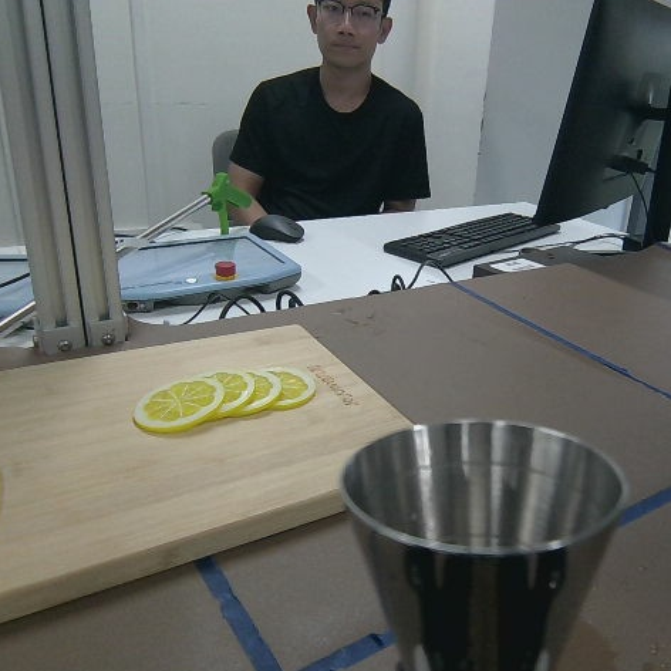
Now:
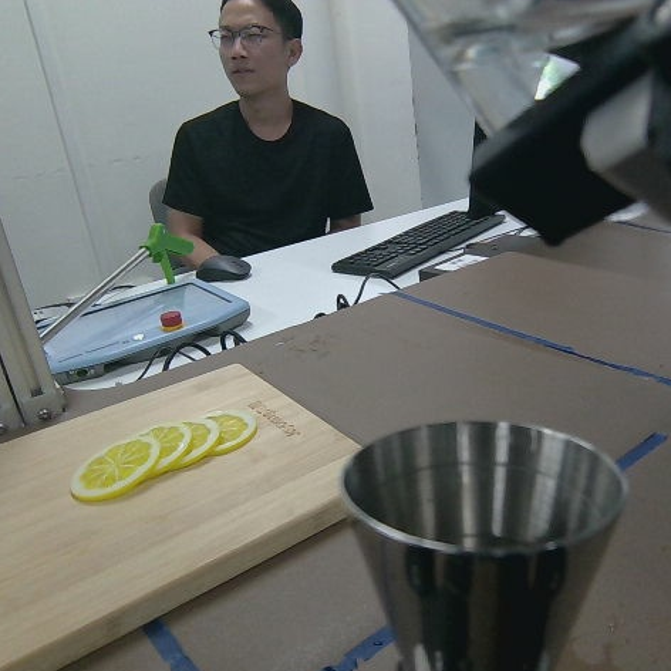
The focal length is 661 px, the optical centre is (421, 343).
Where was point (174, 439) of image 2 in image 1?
[237, 387]
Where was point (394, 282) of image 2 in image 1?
[447, 272]
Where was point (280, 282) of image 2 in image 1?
[332, 252]
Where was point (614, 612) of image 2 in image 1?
[656, 635]
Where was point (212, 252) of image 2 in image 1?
[264, 212]
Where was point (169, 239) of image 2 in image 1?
[231, 190]
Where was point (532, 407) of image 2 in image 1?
[584, 422]
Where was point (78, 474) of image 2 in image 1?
[143, 403]
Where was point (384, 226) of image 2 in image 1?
[439, 216]
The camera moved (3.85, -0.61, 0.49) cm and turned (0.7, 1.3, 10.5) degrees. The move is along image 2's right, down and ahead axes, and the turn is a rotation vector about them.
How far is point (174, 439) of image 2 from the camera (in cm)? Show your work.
In image 1: (237, 387)
Lens distortion: small
With the camera's turn undone = (237, 387) rotated by (-0.7, -1.3, -10.5) degrees = (233, 430)
Parallax in x = 233 - 174 = 59 px
Pixels from centre = 233 - 421 = -188 px
Depth = (focal length * move right - pixels from centre * move ahead) / parallax = (661 * 3.85 - (-188) * 0.49) / 59 = (2544.85 - (-92.12)) / 59 = 2636.97 / 59 = 44.7 cm
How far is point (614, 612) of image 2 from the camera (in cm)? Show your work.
In image 1: (656, 635)
Lens distortion: small
With the camera's turn undone = (656, 635) rotated by (-0.7, -1.3, -10.5) degrees = (690, 596)
Parallax in x = 690 - 614 = 76 px
Pixels from centre = 690 - 421 = 269 px
Depth = (focal length * move right - pixels from centre * move ahead) / parallax = (661 * 3.85 - 269 * 0.49) / 76 = (2544.85 - 131.81) / 76 = 2413.04 / 76 = 31.8 cm
